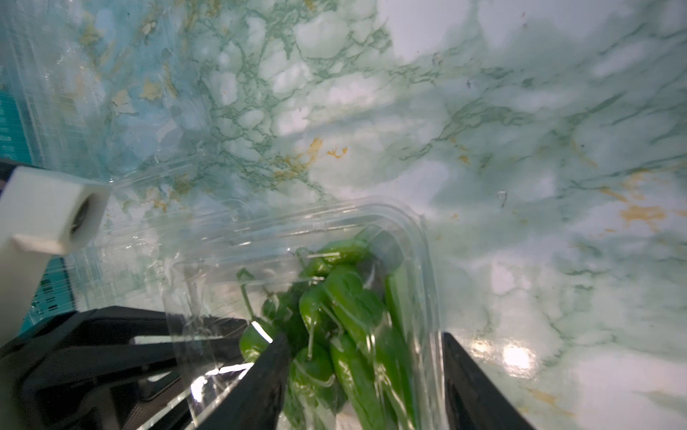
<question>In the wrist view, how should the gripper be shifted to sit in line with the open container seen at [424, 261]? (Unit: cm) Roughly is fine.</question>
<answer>Right 4 centimetres, up 0 centimetres.</answer>
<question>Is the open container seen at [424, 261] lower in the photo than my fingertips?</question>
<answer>No.</answer>
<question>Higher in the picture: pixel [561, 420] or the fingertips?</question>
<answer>The fingertips.</answer>
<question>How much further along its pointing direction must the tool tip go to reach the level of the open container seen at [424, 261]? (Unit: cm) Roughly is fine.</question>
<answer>Approx. 5 centimetres.</answer>
